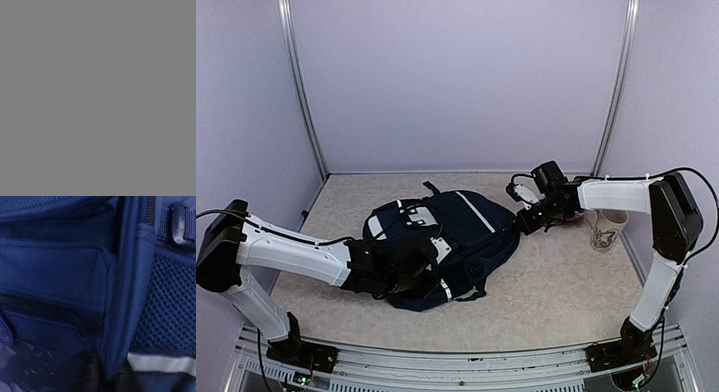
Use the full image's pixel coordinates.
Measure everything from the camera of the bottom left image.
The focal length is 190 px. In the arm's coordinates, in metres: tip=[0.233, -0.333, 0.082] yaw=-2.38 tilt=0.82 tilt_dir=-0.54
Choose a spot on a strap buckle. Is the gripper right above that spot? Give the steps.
Strap buckle: at (184, 226)
Where the gripper would land: (105, 359)
Error right in the picture ≈ 0.052 m
Error up in the picture ≈ 0.076 m
Picture right, in the arm's axes = (cos(yaw), sin(yaw)) = (cos(-2.38), sin(-2.38)) = (-0.724, -0.690)
Picture up, in the arm's axes = (-sin(yaw), cos(yaw)) = (0.690, -0.724)
Move = error right * picture right + error up * picture up = 0.052 * (-0.724, -0.690) + 0.076 * (0.690, -0.724) = (0.015, -0.091) m
Target = tip + move = (0.233, -0.333) + (0.015, -0.091) = (0.248, -0.424) m
Distance to move = sqrt(0.015^2 + (-0.091)^2) = 0.092 m
Lined up (within 0.02 m)? 0.092 >= 0.02, so no
